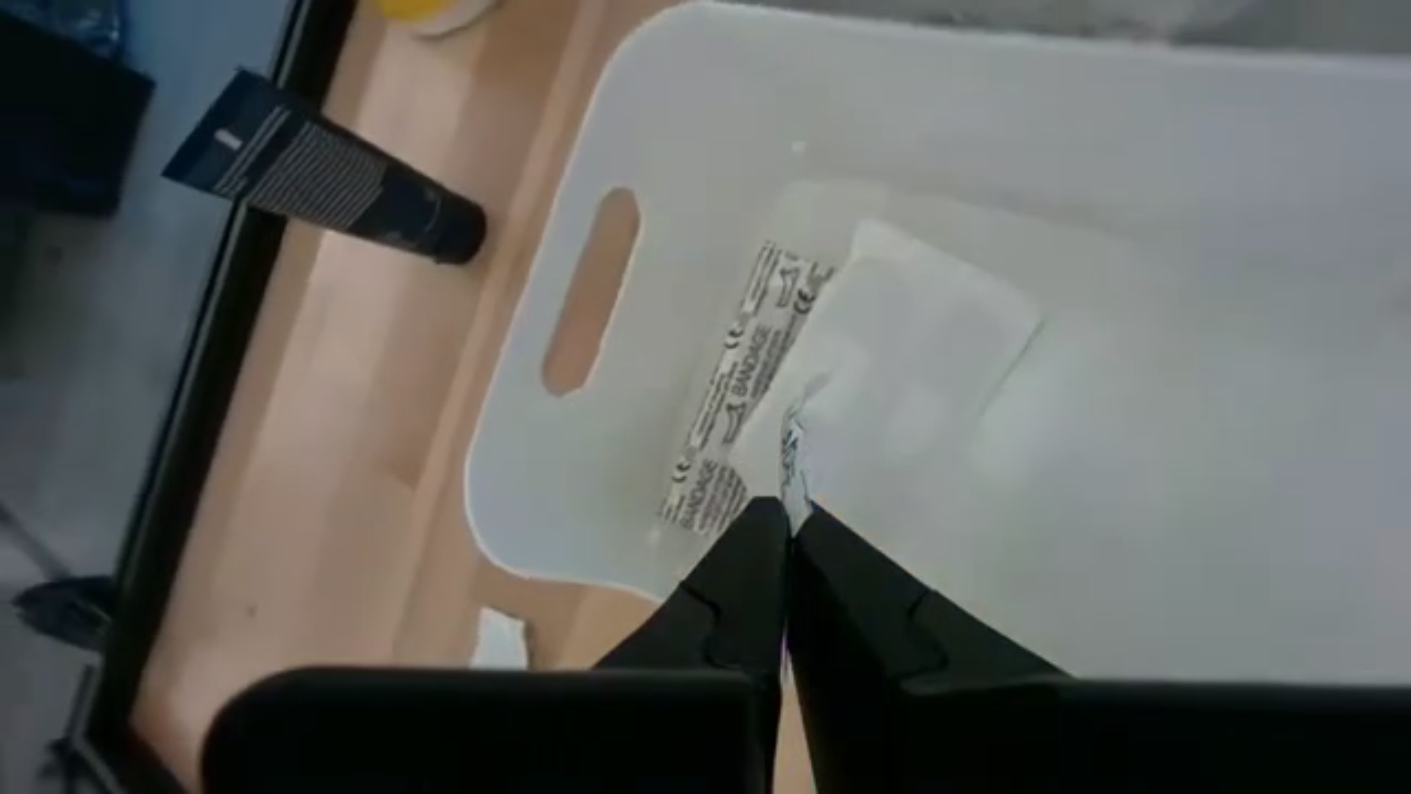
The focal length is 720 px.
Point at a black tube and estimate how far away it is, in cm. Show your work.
Location: (267, 155)
Endpoints: (199, 122), (483, 217)
Size in pixels = sqrt((483 - 199)^2 + (217 - 122)^2) = 299 px
Real size ≈ 9.9 cm
Distance from the camera = focal length * real size / size in pixels = 720 * 9.9 / 299 = 23.8 cm
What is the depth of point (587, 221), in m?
0.18
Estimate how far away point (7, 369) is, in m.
2.50
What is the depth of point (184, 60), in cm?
219.4
